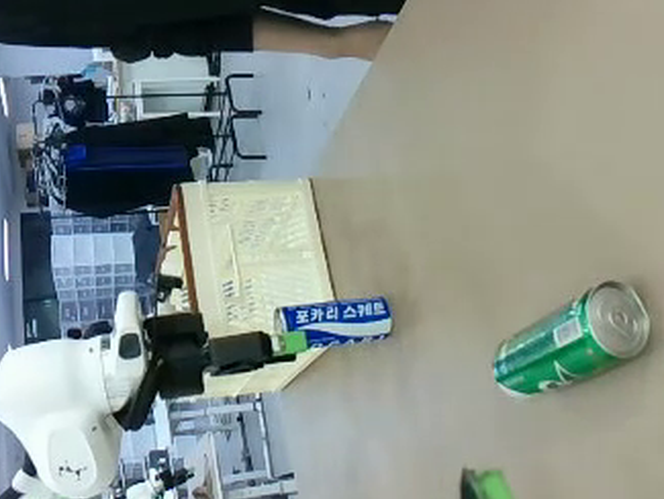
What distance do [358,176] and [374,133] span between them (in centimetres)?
8.0

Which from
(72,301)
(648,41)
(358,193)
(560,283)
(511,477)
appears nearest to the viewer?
(648,41)

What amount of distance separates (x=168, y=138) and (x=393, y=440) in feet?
16.195

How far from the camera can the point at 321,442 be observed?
116.2 cm

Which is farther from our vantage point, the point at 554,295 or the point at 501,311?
the point at 501,311

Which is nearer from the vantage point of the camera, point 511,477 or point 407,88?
point 511,477

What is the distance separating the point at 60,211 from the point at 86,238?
0.311m

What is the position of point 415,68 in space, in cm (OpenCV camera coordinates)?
(9.0, -19.0, 75.7)

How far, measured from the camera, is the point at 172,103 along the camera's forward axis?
21.006 feet

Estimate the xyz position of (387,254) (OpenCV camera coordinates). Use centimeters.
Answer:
(6.6, 0.6, 87.1)

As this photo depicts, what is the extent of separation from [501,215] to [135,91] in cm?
613.4

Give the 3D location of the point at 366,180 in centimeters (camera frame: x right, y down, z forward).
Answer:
(4.4, -8.5, 90.8)

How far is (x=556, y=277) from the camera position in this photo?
1.856 feet

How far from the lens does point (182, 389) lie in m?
0.769

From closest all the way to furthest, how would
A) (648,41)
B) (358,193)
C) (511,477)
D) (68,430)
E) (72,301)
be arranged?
(648,41)
(511,477)
(68,430)
(358,193)
(72,301)

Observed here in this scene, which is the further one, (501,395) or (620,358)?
(501,395)

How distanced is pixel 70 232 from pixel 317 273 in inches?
190.11

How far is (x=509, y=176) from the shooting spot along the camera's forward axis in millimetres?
618

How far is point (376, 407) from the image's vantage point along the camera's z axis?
3.057 feet

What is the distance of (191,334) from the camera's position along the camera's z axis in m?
0.774

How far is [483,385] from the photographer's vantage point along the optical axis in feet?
2.238

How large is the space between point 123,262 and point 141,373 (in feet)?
16.215

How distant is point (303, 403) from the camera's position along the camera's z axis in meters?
1.244
